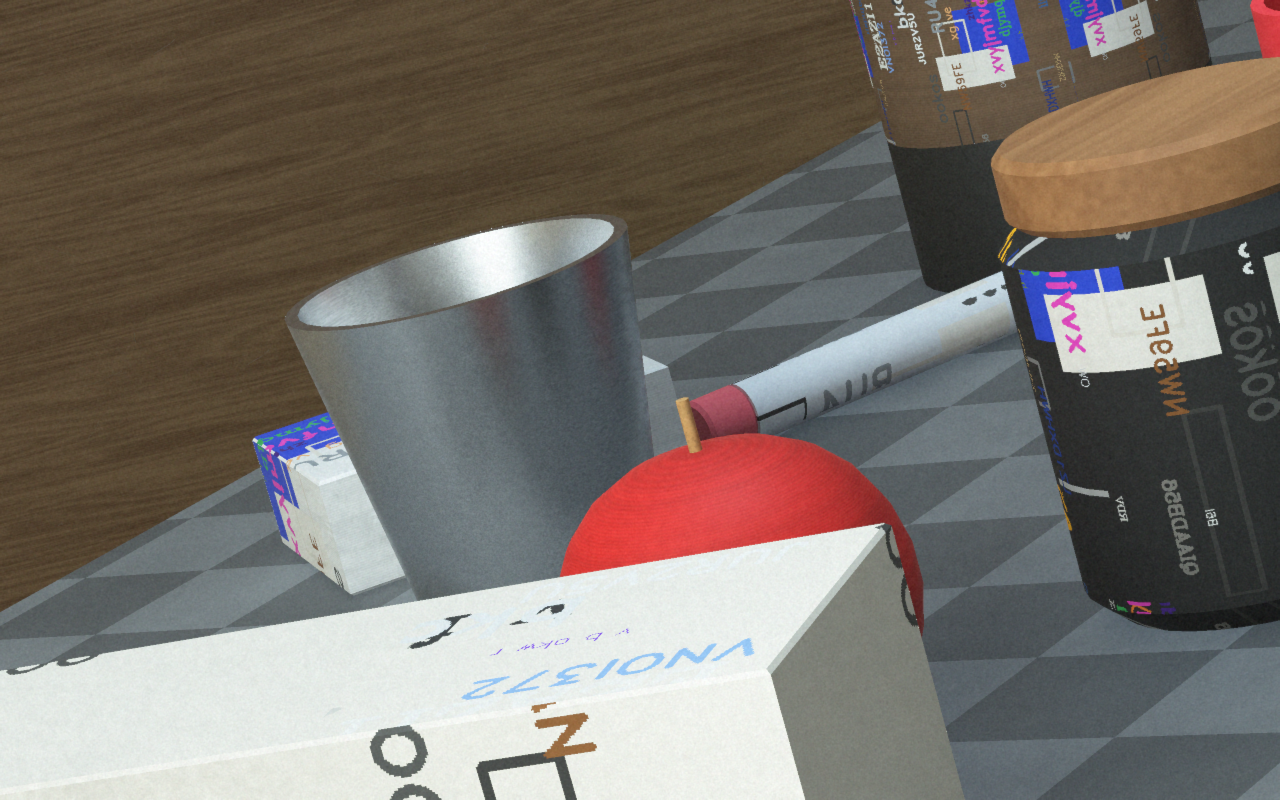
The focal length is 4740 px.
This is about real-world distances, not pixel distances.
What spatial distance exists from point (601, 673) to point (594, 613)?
0.116 ft

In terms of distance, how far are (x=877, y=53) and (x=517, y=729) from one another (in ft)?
1.711

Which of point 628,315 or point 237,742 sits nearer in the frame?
point 237,742

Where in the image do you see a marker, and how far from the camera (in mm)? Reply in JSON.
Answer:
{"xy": [859, 363], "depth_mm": 1152}

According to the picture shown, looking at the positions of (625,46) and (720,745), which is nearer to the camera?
(720,745)

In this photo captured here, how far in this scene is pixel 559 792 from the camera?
740 mm

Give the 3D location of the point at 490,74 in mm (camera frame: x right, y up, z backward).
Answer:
(-121, 263, -3826)

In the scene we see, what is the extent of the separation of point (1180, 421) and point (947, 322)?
27.5cm

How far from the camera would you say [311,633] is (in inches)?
32.07

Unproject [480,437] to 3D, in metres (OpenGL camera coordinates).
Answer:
(-0.034, -0.008, -1.018)

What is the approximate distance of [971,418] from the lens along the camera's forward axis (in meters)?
1.113

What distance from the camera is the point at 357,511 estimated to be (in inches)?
43.52

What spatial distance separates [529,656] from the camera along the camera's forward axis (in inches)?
30.10

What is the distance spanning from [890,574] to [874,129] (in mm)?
719

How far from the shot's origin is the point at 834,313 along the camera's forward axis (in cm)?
125.7

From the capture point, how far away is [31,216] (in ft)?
12.762

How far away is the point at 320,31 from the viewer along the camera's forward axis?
12.562 feet

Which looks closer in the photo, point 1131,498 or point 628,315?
point 1131,498
